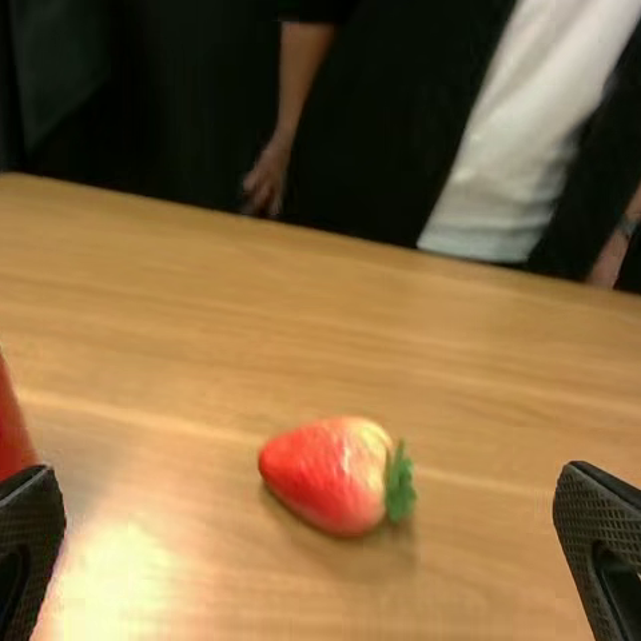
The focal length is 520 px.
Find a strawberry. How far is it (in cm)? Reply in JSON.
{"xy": [335, 470], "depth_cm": 25.3}
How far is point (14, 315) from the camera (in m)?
0.381
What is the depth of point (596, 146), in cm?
58.9
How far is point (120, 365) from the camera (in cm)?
35.6
